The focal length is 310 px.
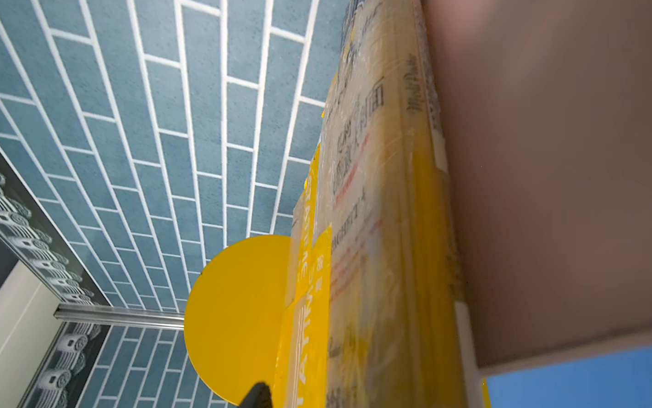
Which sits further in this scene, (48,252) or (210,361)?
(48,252)

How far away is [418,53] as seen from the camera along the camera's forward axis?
0.117 meters

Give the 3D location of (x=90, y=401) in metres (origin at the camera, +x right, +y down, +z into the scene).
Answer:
(-0.538, 0.425, 0.737)

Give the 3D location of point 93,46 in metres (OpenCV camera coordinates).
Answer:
(-0.234, -0.149, 0.341)

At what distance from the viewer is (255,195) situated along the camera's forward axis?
50.4cm

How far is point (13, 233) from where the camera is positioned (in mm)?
591

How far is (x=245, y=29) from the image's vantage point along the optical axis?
0.322m

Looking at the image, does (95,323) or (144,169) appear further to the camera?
(95,323)

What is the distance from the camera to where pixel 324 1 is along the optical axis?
30.1 centimetres

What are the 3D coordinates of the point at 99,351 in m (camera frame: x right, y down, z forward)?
(-0.559, 0.343, 0.800)

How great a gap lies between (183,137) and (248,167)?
88mm

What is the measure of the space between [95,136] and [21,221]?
283mm

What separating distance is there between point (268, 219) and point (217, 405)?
53.3 centimetres

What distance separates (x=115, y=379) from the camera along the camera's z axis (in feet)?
2.530

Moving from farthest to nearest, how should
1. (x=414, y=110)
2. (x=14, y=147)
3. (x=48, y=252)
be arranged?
(x=48, y=252) → (x=14, y=147) → (x=414, y=110)

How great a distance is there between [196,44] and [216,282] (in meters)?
0.247

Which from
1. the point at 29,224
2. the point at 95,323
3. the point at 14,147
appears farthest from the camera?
the point at 95,323

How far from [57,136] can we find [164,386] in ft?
2.030

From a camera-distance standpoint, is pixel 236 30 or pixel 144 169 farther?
pixel 144 169

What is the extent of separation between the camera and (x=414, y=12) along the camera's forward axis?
5.21 inches

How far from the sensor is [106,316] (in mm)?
829

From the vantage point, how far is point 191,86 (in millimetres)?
368

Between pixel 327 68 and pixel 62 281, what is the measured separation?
0.762m
